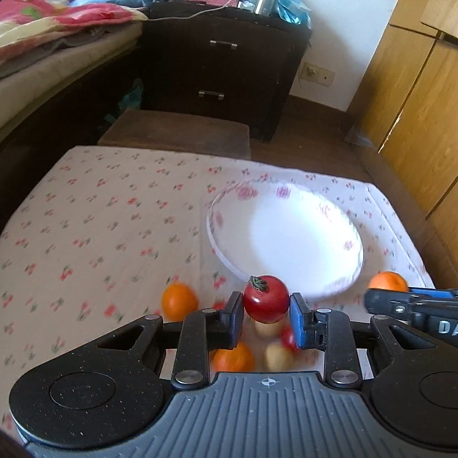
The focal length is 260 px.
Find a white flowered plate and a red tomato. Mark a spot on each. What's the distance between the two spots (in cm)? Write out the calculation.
White flowered plate: pixel (283, 231), depth ≈ 33.2 cm
Red tomato: pixel (266, 295), depth ≈ 14.3 cm
Gap across the image ≈ 4.5 cm
Depth gap = 33.2 − 14.3 = 18.9 cm
Distance = √(gap across the image² + depth gap²) = √(4.5² + 18.9²) = 19.4 cm
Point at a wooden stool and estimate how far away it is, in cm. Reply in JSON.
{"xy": [146, 129], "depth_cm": 42.3}
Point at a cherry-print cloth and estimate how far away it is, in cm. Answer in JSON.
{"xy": [86, 258], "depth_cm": 22.5}
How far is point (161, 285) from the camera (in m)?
0.239
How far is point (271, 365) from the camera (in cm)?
20.2
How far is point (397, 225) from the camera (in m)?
0.425
